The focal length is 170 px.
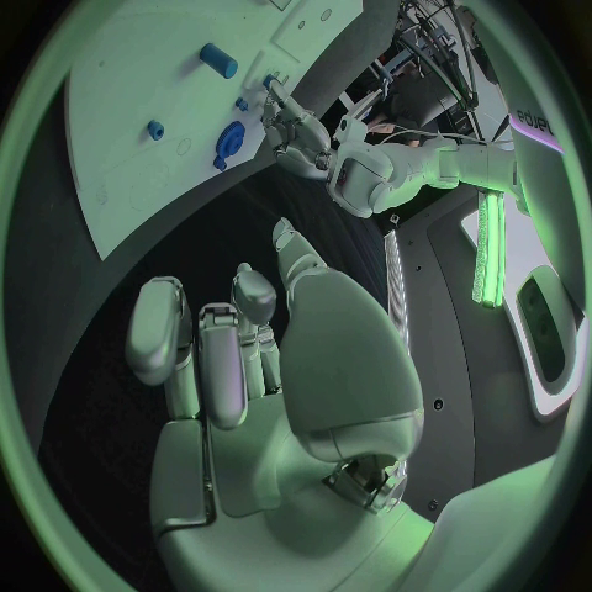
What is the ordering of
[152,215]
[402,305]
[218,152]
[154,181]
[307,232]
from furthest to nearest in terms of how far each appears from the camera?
[402,305], [307,232], [218,152], [152,215], [154,181]

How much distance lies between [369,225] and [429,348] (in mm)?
1722

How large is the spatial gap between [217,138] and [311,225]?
1085 mm

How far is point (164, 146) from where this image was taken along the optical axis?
129 mm

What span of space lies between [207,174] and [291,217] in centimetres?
87.7

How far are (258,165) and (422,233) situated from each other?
8.504 ft

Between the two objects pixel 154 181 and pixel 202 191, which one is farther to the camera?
pixel 202 191

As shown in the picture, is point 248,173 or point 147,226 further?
point 248,173

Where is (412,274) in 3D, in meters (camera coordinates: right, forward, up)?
(1.521, 1.752, 0.216)

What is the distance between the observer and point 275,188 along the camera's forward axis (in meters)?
1.07

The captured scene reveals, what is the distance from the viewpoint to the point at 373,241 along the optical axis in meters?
2.24

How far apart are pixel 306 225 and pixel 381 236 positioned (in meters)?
2.02

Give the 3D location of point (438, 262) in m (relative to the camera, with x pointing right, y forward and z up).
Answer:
(1.760, 1.507, 0.324)

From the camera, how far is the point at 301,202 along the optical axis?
1240mm

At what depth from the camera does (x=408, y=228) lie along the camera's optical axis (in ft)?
7.49

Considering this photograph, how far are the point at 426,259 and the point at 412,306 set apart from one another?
638mm

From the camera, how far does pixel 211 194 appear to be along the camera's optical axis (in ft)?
1.14

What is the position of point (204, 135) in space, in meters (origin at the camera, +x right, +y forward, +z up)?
(-0.126, 0.176, 0.186)

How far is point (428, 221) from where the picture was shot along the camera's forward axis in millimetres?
1984

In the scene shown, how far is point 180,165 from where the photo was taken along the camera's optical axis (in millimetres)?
181

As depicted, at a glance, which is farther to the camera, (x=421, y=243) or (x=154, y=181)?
(x=421, y=243)

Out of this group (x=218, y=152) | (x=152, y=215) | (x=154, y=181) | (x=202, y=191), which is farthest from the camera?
(x=202, y=191)

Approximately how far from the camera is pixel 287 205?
1.11m
